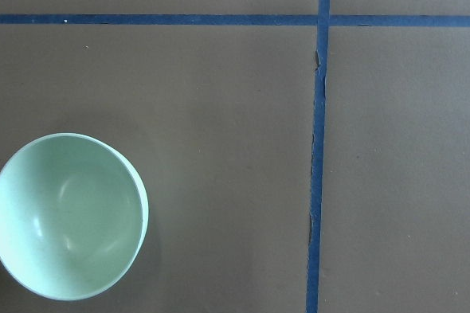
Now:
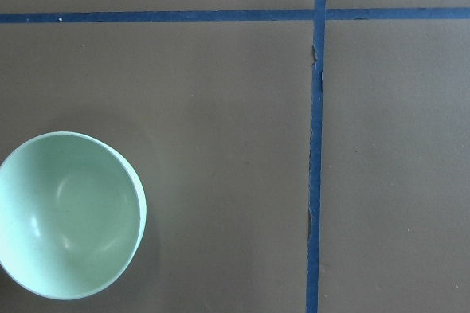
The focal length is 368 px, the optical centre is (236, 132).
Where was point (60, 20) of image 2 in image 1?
[65, 21]
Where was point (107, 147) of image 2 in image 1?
[111, 149]
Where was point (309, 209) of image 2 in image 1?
[310, 213]
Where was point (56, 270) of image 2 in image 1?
[57, 270]
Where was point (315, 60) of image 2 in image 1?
[318, 66]
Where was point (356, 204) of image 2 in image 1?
[357, 209]
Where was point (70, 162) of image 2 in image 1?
[73, 163]
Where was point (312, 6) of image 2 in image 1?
[316, 12]
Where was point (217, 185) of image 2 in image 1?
[218, 189]
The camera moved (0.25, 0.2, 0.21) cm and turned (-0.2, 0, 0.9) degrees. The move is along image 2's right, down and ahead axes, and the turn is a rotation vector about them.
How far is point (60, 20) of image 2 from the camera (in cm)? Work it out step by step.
Same point in image 1: (65, 21)
Lens distortion: small
With the camera's turn undone = (65, 21) rotated by (0.2, 0, -0.9) degrees = (63, 22)
Shift in x = 63 - 60 = 3 px, too small to triangulate
Estimated depth ~ 36.3 cm
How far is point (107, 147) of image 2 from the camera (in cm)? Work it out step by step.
Same point in image 1: (111, 149)
Lens distortion: small
With the camera's turn undone = (111, 149) rotated by (0.2, 0, -0.9) degrees = (111, 150)
Shift in x = 111 - 107 = 4 px, too small to triangulate
Estimated depth ~ 30.0 cm
